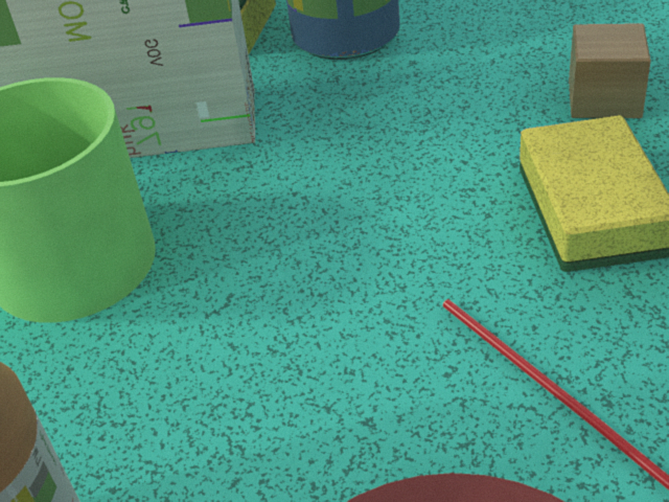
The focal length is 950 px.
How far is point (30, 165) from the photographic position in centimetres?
50.0

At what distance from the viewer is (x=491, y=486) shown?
0.35m

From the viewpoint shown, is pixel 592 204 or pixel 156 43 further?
pixel 156 43

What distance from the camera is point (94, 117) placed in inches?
18.76

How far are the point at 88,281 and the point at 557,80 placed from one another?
0.31m

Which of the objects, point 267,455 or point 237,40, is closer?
point 267,455

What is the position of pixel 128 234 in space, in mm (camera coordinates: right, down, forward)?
(-101, -8, 462)

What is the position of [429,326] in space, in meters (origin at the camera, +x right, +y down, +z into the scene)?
(0.044, 0.035, 0.441)

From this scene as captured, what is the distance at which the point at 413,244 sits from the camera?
48.4cm

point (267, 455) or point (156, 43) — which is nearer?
point (267, 455)

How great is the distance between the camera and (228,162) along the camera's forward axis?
0.55m

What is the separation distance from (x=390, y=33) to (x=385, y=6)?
0.86 inches

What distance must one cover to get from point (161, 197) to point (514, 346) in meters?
0.22

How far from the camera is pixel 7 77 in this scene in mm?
521

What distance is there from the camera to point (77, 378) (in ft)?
1.44

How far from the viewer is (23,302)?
1.509 feet

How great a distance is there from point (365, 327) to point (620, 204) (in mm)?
135

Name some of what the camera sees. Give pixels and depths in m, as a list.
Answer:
- sponge (595, 194): 0.457 m
- cube (608, 70): 0.525 m
